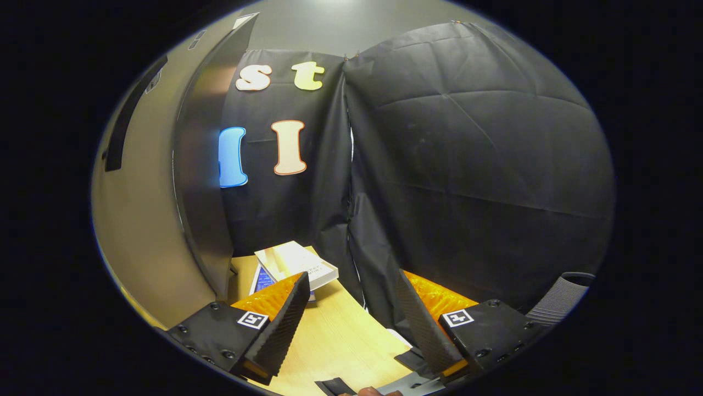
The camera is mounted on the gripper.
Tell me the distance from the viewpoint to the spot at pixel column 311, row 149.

85.4 centimeters or so.

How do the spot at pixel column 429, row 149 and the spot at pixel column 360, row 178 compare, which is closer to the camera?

It looks like the spot at pixel column 429, row 149 is nearer.

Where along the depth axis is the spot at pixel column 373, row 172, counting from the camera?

The spot at pixel column 373, row 172 sits about 78.8 centimeters away.

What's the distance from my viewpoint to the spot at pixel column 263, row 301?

That's 8.7 centimeters.

